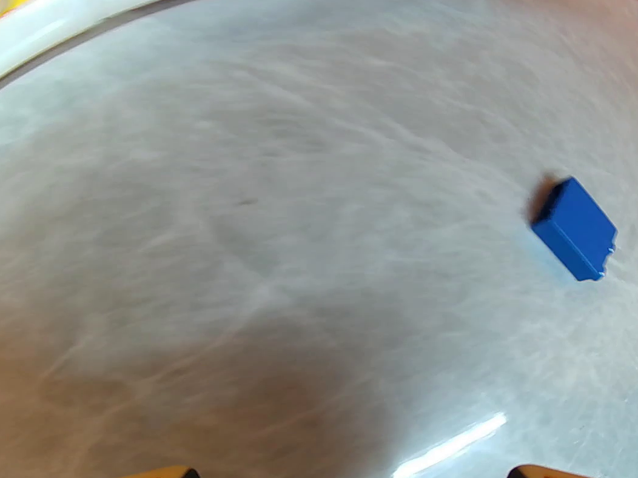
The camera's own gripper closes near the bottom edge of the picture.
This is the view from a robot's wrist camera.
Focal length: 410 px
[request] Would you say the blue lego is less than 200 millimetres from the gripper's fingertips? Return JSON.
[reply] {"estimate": true}
